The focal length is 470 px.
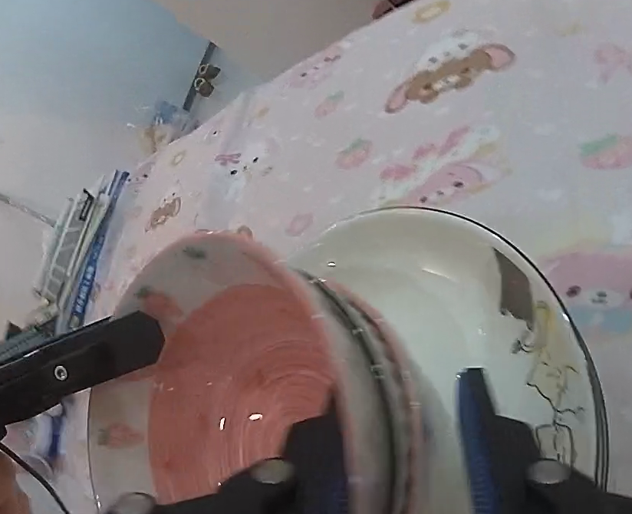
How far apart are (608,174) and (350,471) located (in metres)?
0.177

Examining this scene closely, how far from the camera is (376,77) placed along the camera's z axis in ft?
1.151

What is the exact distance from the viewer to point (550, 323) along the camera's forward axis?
0.133 meters

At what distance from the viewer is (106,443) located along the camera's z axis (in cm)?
16.2

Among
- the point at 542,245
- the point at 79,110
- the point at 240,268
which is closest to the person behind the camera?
the point at 240,268

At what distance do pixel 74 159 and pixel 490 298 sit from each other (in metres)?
2.870

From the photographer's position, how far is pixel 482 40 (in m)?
0.281

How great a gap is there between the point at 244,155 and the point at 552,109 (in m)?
0.311

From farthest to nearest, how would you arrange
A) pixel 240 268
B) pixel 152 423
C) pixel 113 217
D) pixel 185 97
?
pixel 185 97
pixel 113 217
pixel 152 423
pixel 240 268

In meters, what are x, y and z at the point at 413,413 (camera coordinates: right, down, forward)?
(0.023, 0.038, 0.109)

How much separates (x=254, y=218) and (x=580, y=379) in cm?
31.0

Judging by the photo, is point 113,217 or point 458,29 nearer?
point 458,29

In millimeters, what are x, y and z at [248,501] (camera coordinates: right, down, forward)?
(-13, 42, 74)

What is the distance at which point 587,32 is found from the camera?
219 mm

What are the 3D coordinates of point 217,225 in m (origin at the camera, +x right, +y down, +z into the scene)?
(-0.093, -0.029, 0.436)

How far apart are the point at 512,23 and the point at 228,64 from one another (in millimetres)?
3246

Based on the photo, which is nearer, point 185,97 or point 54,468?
point 54,468

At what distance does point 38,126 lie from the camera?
236.8cm

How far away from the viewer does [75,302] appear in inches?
25.40

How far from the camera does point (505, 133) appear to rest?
23.5cm

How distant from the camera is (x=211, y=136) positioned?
0.562 meters

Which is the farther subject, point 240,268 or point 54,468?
point 54,468

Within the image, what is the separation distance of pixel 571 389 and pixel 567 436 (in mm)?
16
